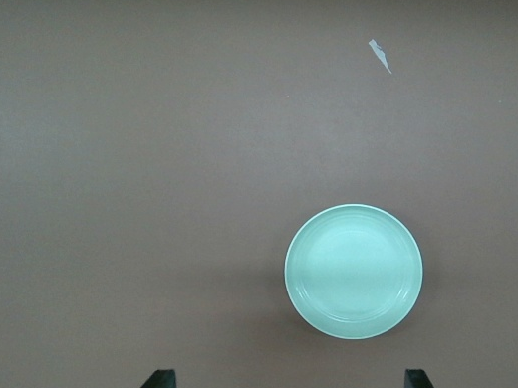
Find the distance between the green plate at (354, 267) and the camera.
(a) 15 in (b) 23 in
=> b
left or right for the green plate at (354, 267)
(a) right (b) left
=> a
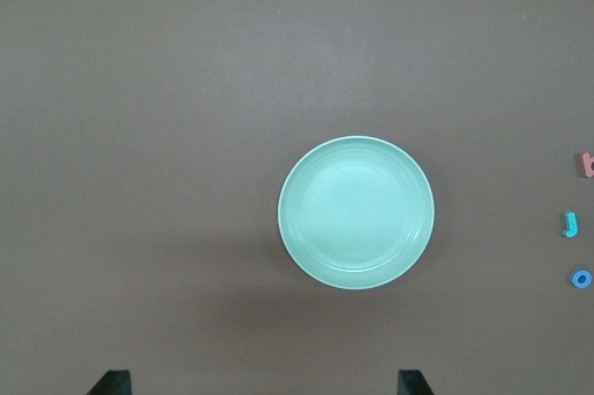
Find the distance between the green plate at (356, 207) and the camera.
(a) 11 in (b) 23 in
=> b
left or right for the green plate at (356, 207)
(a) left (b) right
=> b
